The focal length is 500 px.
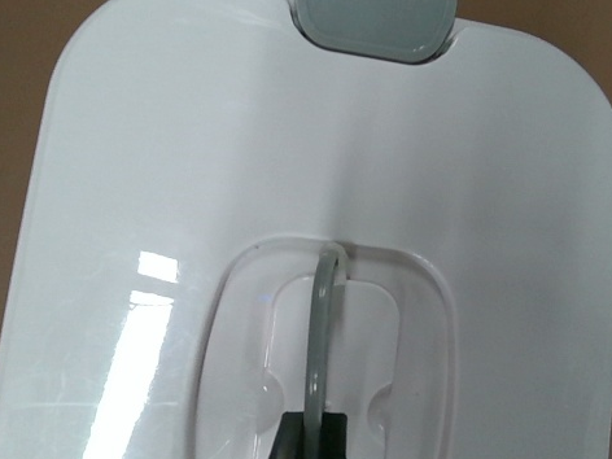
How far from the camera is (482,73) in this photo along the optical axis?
0.659 ft

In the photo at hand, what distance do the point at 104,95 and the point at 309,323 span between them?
0.365ft

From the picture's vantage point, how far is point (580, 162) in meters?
0.195

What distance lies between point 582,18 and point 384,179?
0.277 metres

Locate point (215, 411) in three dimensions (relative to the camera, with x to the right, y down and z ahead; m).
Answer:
(-0.034, 0.068, 0.188)

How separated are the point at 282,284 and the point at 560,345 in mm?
112

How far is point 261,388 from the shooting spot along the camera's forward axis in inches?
7.51

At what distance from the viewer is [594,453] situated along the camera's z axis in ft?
0.581

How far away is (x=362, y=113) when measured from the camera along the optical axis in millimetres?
201

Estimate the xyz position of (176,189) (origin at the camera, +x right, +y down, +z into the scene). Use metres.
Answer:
(-0.048, -0.015, 0.194)

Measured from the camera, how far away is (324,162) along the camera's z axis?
20.1cm

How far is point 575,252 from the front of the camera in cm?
19.1

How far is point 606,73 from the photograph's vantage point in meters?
0.363

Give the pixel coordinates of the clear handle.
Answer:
(320, 327)

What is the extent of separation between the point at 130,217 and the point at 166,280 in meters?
0.027
